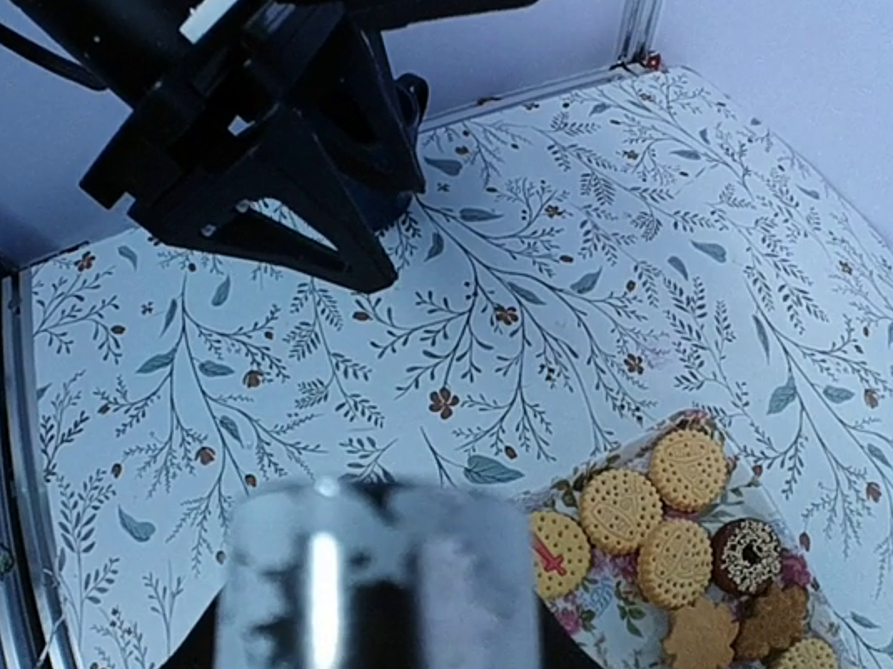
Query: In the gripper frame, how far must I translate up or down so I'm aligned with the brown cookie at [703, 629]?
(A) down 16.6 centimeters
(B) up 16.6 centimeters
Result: A
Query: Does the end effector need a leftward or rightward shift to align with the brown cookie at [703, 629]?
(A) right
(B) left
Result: A
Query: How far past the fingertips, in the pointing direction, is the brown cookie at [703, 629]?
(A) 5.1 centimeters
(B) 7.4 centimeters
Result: A
